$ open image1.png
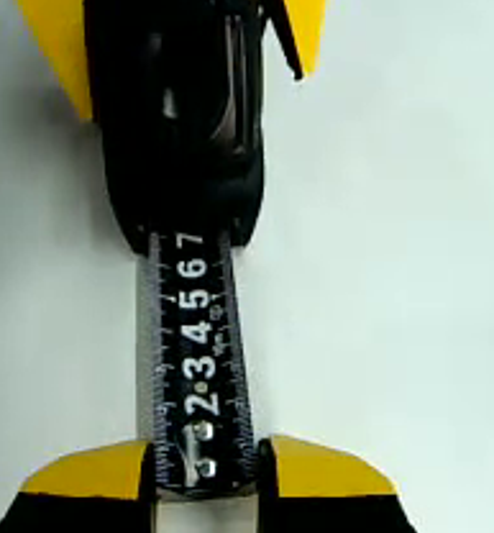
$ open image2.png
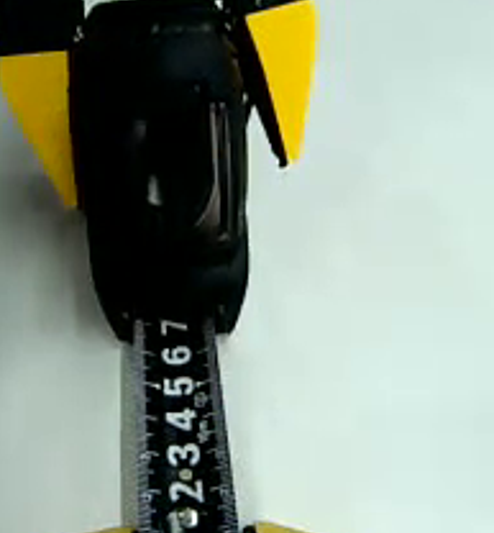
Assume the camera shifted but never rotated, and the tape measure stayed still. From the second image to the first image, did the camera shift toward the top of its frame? no
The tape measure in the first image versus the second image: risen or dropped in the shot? risen
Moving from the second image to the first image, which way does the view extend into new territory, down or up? down
